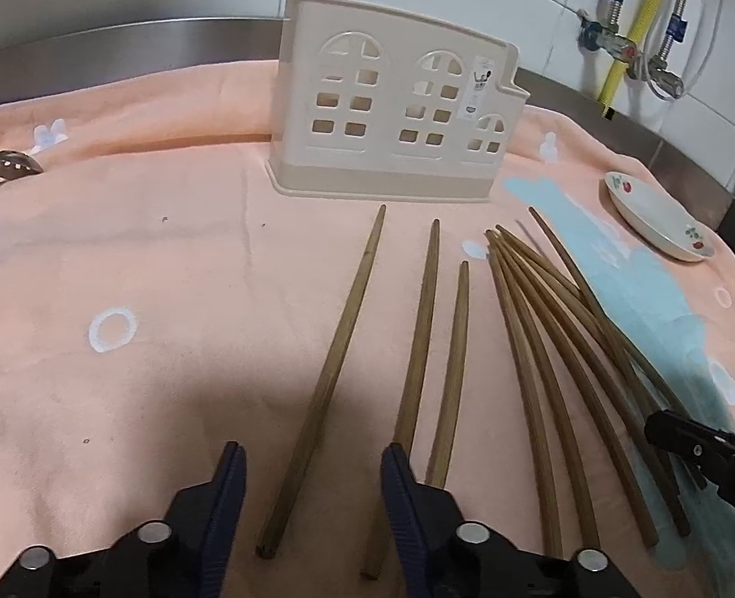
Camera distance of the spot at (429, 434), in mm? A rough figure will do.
165 millimeters.
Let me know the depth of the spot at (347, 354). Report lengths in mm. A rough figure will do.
187 millimeters.
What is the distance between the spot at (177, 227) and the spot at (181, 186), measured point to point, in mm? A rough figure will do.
55 millimeters.
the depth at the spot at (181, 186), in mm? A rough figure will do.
264 millimeters.
